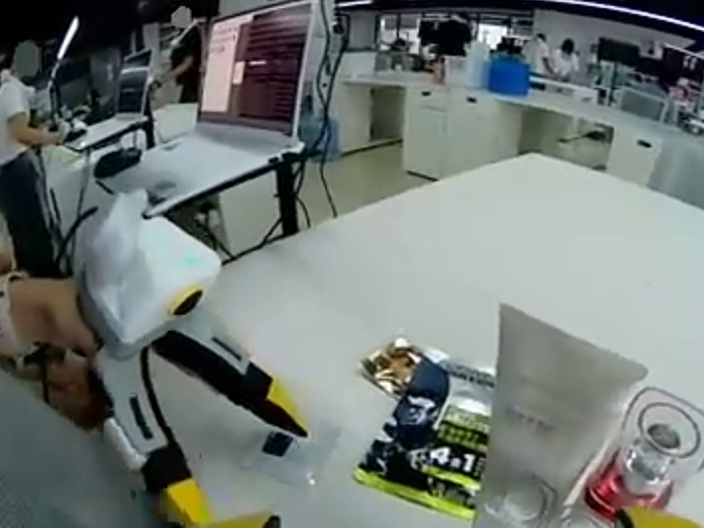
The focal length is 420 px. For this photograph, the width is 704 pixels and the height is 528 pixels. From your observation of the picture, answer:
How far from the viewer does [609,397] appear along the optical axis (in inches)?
4.85

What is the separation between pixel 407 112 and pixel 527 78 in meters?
0.929

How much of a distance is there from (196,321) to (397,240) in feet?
1.295

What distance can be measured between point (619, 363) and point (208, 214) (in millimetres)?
2149

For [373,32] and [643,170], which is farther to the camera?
[373,32]

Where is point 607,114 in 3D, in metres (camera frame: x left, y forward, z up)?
(-1.596, 2.286, 1.068)

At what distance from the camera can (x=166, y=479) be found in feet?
0.647

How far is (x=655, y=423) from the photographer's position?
0.116m

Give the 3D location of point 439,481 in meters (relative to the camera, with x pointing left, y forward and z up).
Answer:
(-0.059, 0.270, -0.157)

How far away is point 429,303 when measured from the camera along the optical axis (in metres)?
0.474

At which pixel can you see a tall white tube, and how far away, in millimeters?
(545, 403), 143 millimeters

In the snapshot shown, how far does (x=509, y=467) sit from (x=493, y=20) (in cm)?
614.5

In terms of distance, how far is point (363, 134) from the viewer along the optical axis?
12.273ft

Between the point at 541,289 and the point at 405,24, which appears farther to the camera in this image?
the point at 405,24

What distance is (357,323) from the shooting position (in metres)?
0.451

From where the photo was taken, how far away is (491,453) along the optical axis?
0.564 feet

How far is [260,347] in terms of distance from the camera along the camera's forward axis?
42.9cm

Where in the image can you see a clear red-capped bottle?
[655,451]

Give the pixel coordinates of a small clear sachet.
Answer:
(302, 451)

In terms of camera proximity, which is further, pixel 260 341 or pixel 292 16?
pixel 292 16
